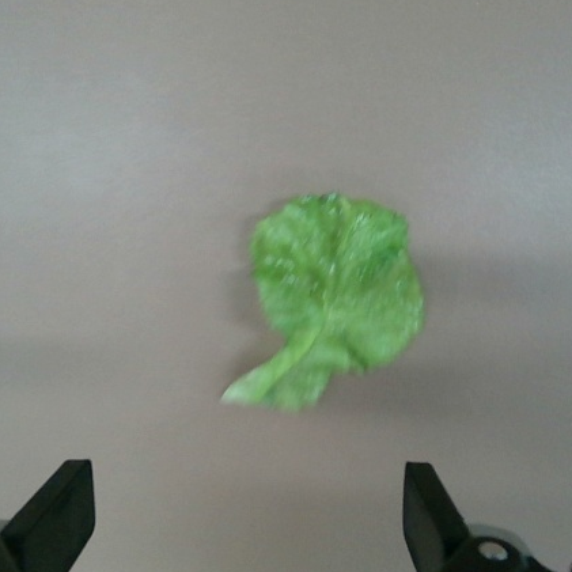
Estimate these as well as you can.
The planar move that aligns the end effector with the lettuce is 4.7cm to the right and 5.4cm up.
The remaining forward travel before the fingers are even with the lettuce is 19.7cm.
